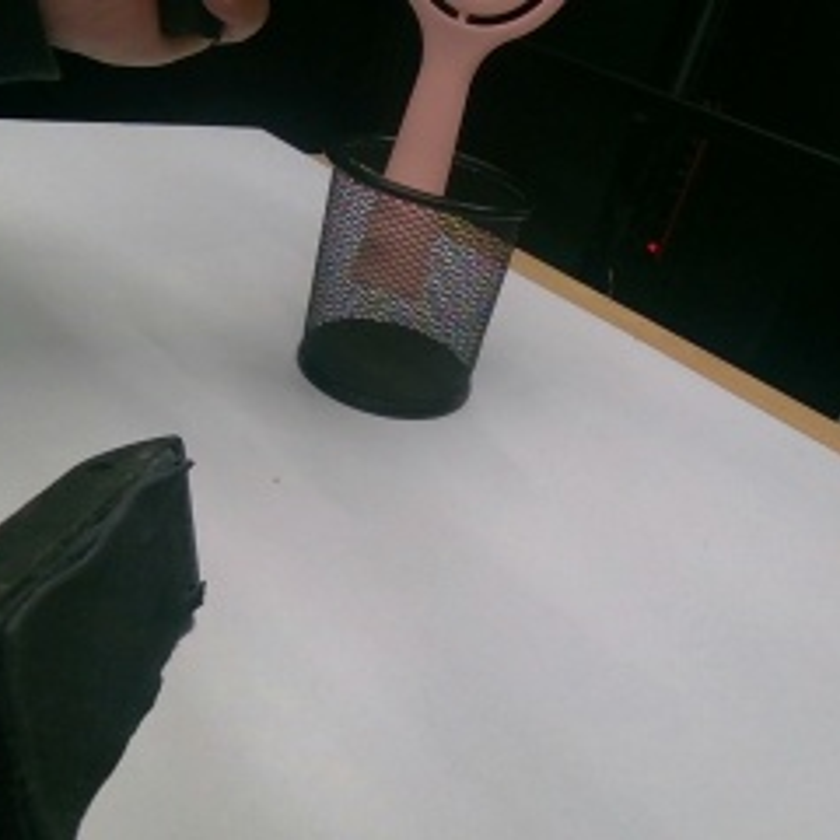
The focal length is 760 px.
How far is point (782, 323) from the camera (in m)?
1.72
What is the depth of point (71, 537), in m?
0.07
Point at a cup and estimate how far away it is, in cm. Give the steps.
Pixel: (418, 246)
Edge pixels: (377, 410), (426, 195)
Size in the image = sqrt((426 - 377)^2 + (410 - 195)^2) = 221 px
Real size ≈ 9.3 cm
Depth = focal length * real size / size in the image = 760 * 9.3 / 221 = 32.0 cm
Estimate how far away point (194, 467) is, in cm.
26.9
